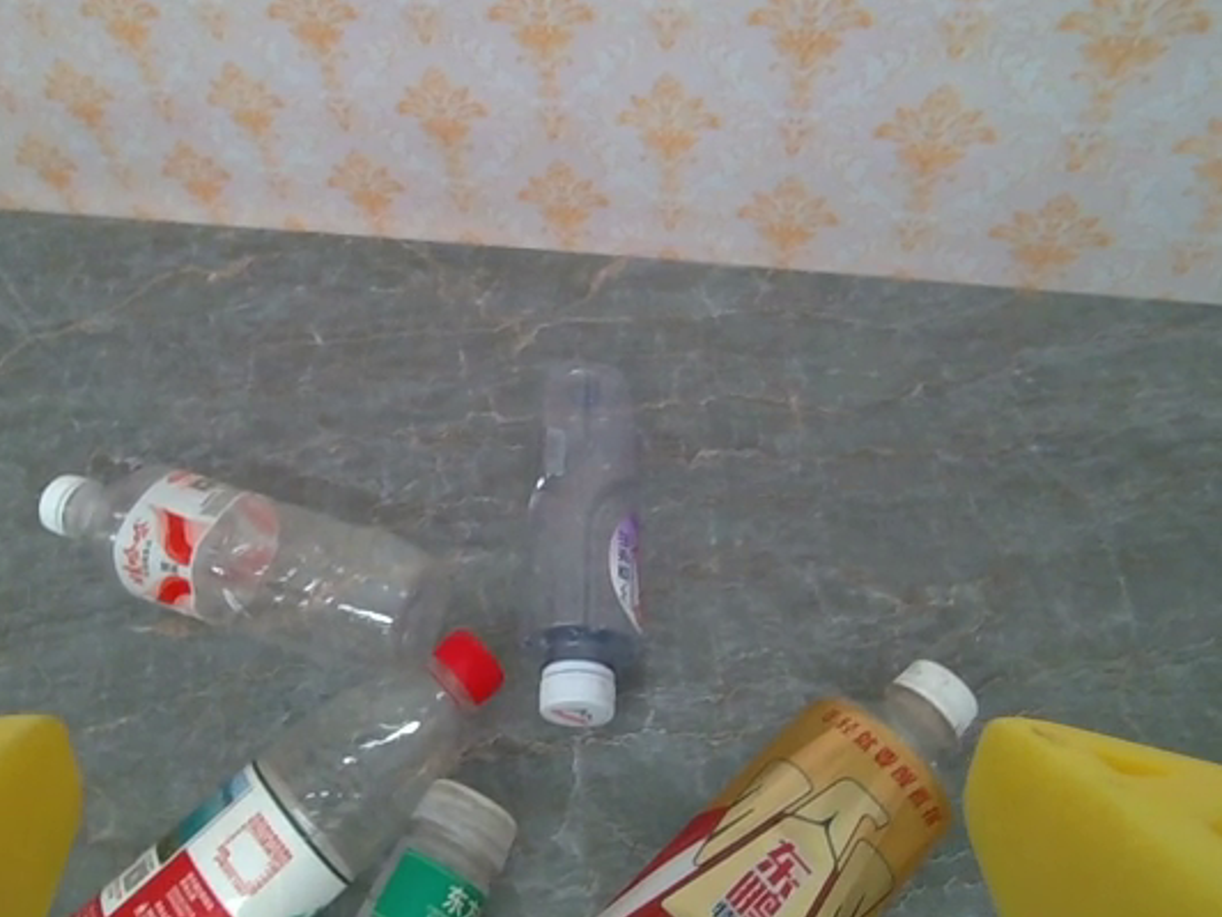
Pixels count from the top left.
### If the white-capped bottle at (221,555) had been mistakenly moved to exactly where the red cap at (460,653) is, which way would it need to go back in the image, left or right?
[A] left [B] right
[A] left

### In a mirror-image copy of this photo, is the red cap at (460,653) to the right or left of the white-capped bottle at (221,555)?
[A] left [B] right
[A] left

